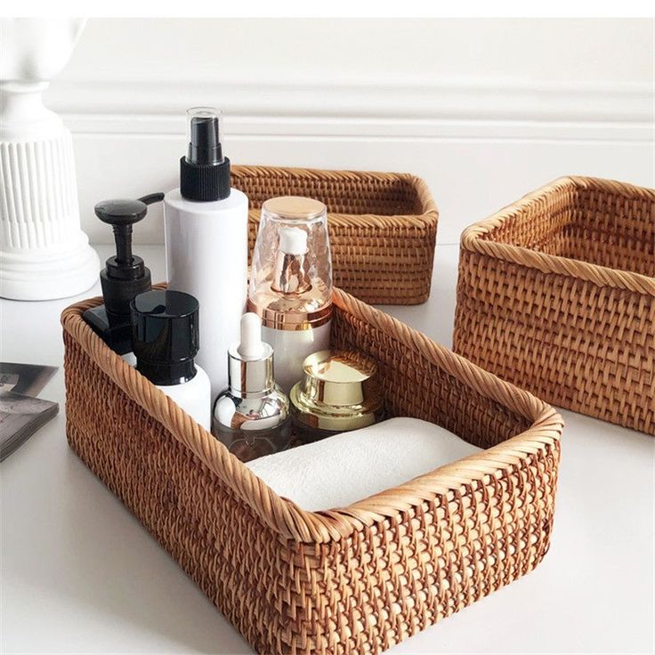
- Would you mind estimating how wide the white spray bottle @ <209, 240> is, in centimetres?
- About 4.9 centimetres.
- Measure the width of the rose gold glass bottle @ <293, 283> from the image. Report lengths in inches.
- Just about 2.1 inches.
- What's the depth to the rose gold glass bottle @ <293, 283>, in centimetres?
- Around 94.3 centimetres.
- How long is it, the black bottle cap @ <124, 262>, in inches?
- Probably 2.8 inches.
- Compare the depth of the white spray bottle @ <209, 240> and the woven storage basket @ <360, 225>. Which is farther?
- The woven storage basket is further away.
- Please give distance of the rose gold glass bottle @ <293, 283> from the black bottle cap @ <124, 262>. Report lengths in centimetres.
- That's roughly 11.5 centimetres.
